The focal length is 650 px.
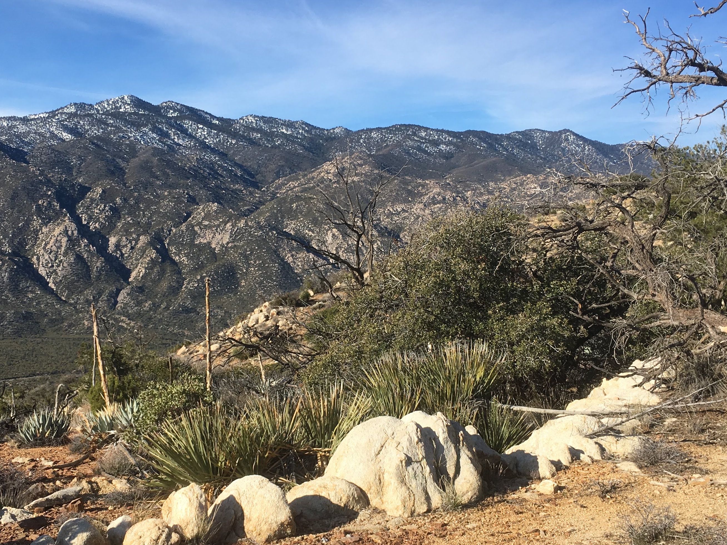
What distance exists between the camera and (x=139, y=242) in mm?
68800

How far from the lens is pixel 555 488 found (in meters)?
5.74

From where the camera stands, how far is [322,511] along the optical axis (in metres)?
5.30

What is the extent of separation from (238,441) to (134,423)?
7.72 feet

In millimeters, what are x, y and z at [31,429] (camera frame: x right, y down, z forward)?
(-5595, 2654, 10516)

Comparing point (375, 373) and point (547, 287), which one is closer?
point (375, 373)

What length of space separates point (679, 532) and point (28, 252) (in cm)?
7115

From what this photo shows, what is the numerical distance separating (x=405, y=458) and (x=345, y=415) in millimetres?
1612

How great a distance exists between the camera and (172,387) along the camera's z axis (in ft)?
24.6

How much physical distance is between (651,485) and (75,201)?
261 feet

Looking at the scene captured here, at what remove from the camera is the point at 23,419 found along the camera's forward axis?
41.0 feet

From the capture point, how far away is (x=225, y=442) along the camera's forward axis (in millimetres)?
6234

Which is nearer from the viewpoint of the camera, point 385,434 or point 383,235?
point 385,434

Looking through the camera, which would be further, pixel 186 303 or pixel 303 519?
pixel 186 303

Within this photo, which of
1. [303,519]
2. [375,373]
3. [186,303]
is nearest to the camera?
[303,519]

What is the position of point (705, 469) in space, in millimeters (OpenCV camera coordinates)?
(3029, 1753, 6029)

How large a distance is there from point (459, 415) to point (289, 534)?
9.93 feet

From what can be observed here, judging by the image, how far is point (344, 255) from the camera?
47.9m

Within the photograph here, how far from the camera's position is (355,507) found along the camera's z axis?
537 cm

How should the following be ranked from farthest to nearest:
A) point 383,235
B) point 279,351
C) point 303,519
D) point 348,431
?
point 383,235, point 279,351, point 348,431, point 303,519

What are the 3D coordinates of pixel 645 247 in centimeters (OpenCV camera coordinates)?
(387, -34, 930)

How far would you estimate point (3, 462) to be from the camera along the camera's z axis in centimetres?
897

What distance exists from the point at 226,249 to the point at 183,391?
2247 inches
